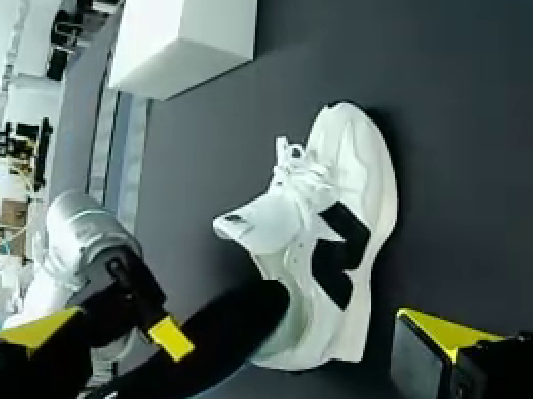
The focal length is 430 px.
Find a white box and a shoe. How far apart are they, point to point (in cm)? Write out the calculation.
White box: pixel (187, 27), depth ≈ 62.5 cm
Shoe: pixel (315, 231), depth ≈ 39.9 cm
Offset in the image plane ≈ 31.3 cm
Depth offset = 62.5 - 39.9 = 22.6 cm
Straight-line distance = √(offset in the image plane² + depth offset²) = √(31.3² + 22.6²) = 38.6 cm
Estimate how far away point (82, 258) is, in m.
0.481
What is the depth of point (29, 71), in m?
3.885
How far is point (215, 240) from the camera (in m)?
0.720
